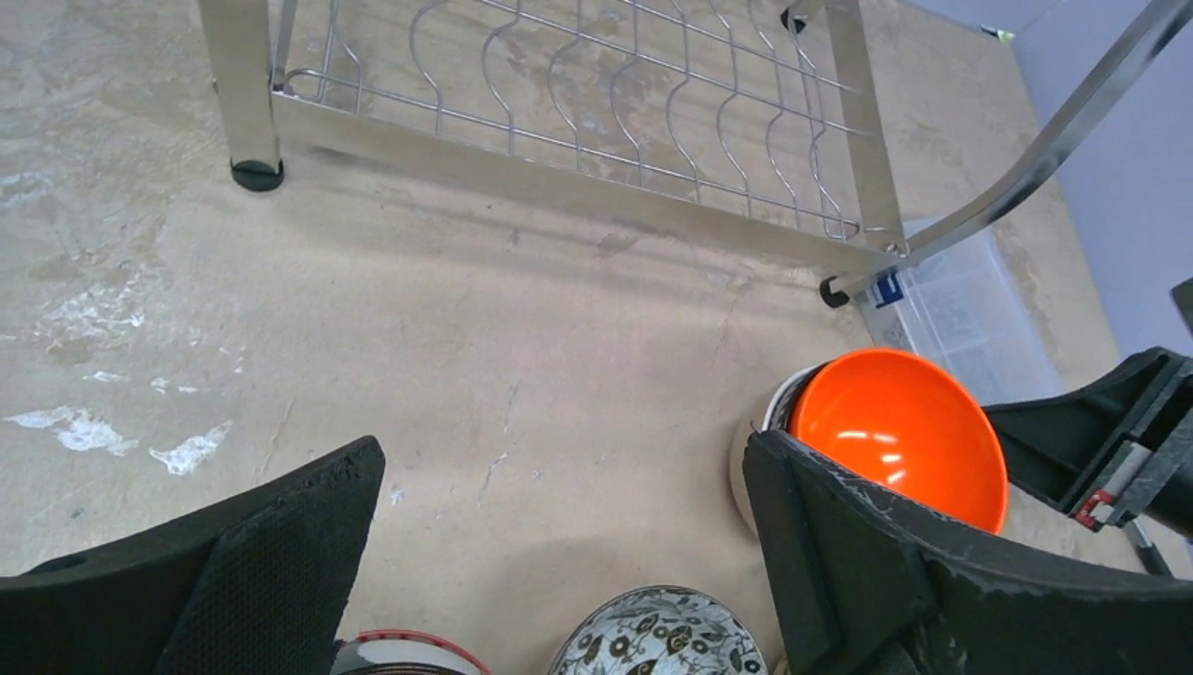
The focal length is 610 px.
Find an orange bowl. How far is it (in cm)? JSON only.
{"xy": [888, 415], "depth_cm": 32.4}
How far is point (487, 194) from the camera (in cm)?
35.3
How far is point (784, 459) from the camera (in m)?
0.130
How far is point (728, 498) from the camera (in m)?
0.360
